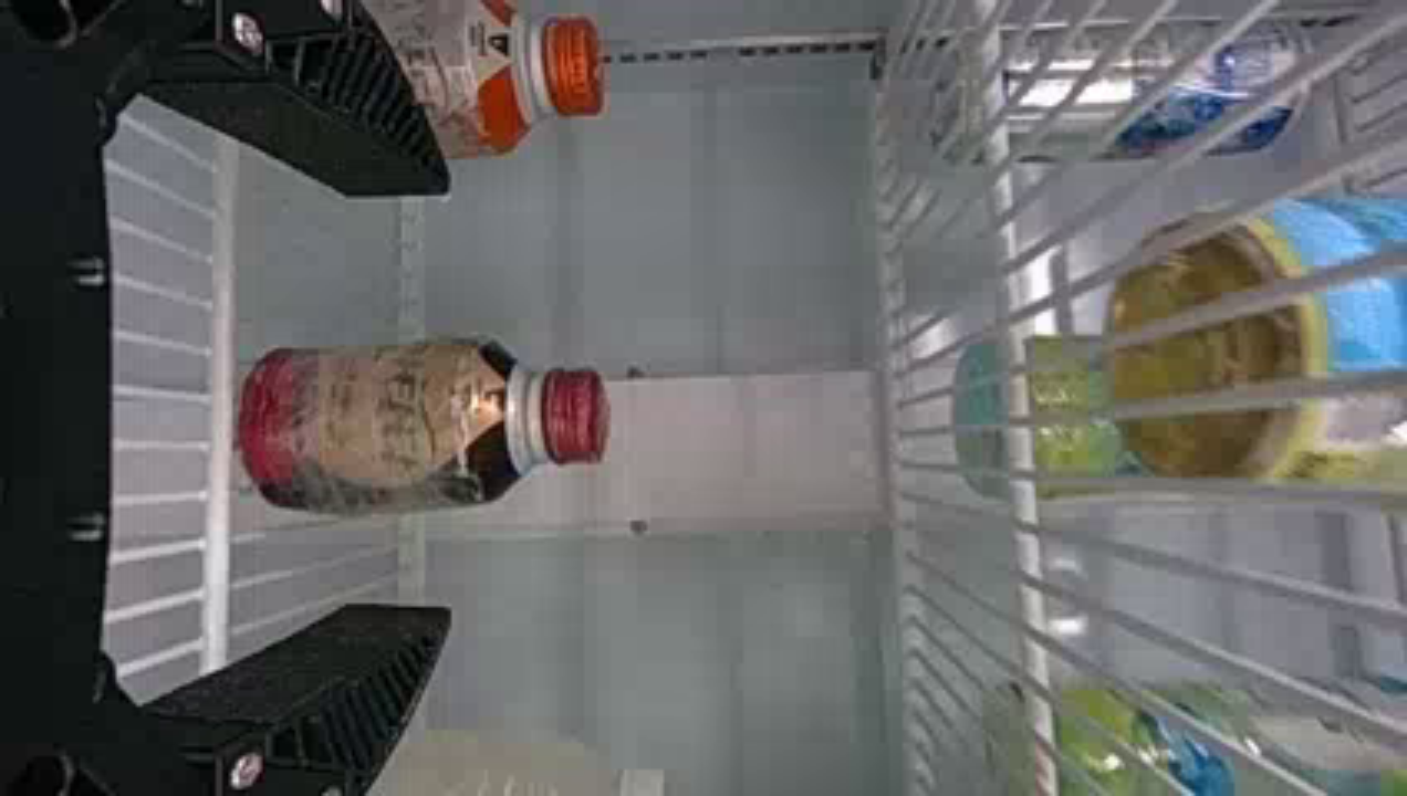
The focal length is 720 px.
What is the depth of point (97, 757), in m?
0.09
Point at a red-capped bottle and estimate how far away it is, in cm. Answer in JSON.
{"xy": [393, 426], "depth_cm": 25.3}
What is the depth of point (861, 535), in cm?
43.8
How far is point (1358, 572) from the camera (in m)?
0.42
